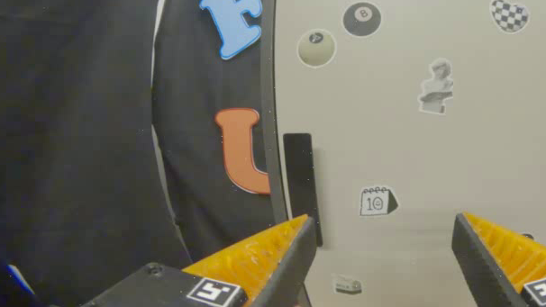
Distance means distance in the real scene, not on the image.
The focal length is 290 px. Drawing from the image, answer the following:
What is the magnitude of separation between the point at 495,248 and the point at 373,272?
0.886 ft

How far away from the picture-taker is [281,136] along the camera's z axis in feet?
1.052

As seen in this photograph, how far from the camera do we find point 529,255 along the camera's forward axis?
0.227 feet

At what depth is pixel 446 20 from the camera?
0.714ft

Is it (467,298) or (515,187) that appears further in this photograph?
(467,298)

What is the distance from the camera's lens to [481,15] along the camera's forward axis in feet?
0.653

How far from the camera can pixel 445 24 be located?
0.719ft

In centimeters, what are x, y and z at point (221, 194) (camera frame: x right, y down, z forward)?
(-17.6, 15.3, 96.2)

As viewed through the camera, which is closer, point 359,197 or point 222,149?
point 359,197

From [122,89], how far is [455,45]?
3.376 feet

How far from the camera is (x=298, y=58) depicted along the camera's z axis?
29.6cm

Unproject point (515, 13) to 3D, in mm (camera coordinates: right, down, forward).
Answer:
(224, -154, 180)

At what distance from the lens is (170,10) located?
0.921 meters

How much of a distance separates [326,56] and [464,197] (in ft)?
0.726

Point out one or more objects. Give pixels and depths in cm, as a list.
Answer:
- dark handle [301, 185]: 30.5 cm
- shoe cabinet door [425, 126]: 25.3 cm

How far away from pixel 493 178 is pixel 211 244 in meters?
1.011

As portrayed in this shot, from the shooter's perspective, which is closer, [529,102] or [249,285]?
[249,285]

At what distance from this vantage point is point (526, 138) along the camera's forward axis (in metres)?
0.207
